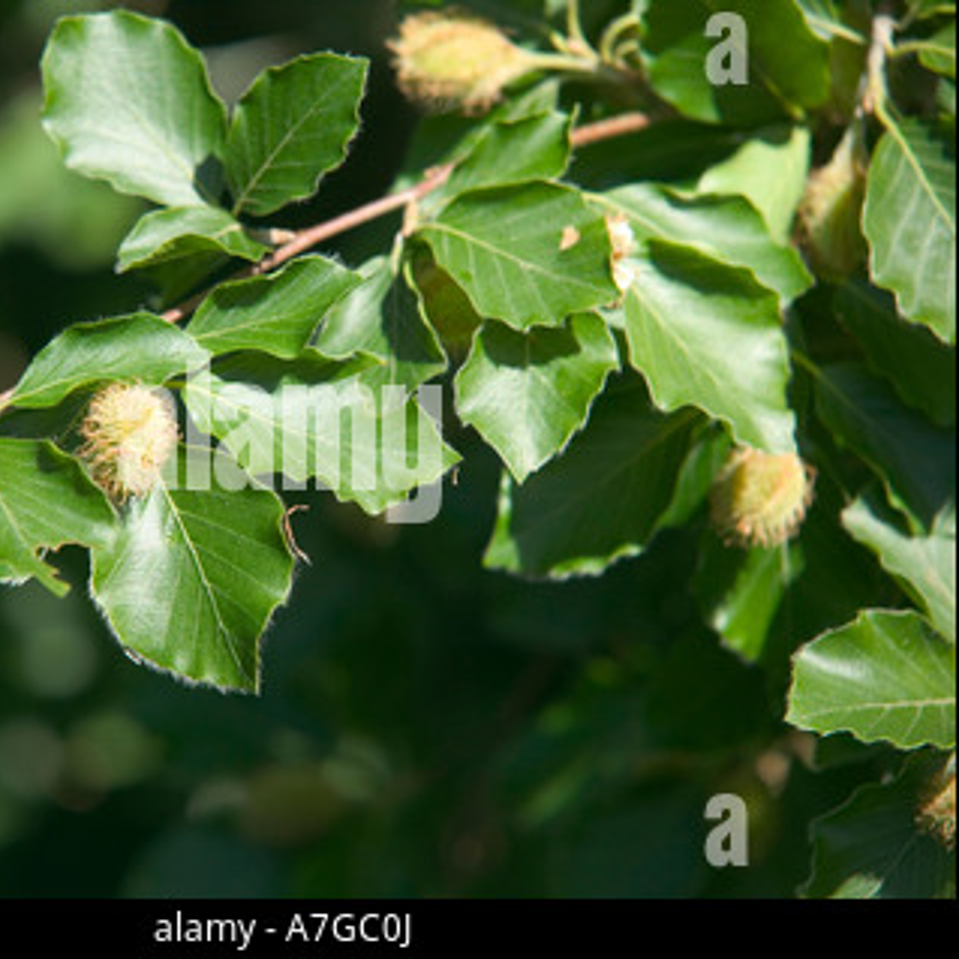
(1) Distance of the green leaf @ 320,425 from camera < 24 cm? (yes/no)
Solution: No
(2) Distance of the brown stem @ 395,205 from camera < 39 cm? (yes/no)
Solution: No
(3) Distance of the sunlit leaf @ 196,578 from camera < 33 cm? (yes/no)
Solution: No
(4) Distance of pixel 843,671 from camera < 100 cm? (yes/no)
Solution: Yes
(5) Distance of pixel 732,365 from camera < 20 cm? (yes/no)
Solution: No
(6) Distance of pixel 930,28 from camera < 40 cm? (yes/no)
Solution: No
